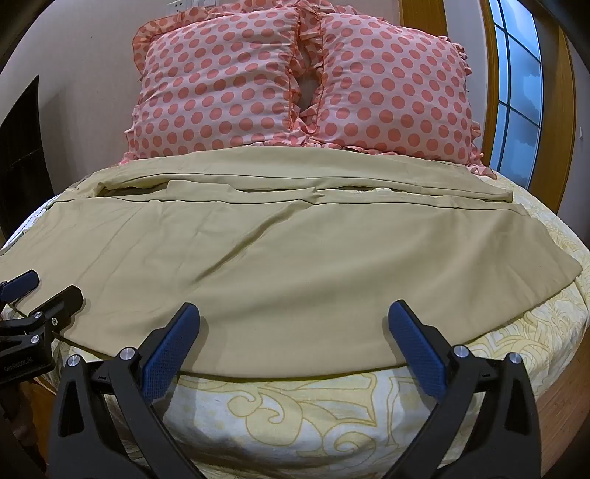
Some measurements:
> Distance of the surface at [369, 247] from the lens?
Roughly 5.8 inches.
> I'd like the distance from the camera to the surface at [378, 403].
Maybe 3.0 inches.
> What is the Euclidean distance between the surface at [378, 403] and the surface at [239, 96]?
roughly 20.1 inches
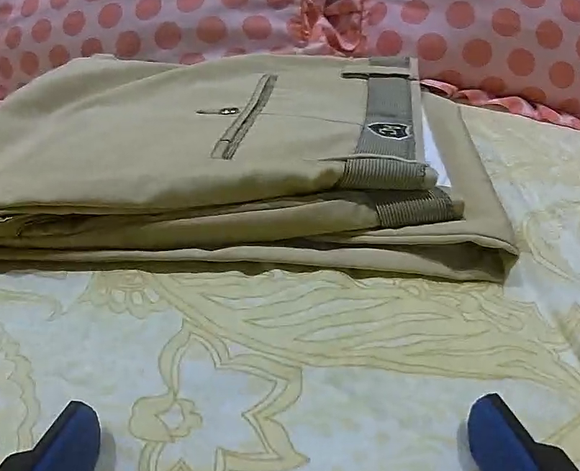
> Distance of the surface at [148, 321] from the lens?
Roughly 6.0 inches.
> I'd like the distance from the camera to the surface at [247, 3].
Maybe 17.6 inches.
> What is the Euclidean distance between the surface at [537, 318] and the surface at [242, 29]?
roughly 16.8 inches
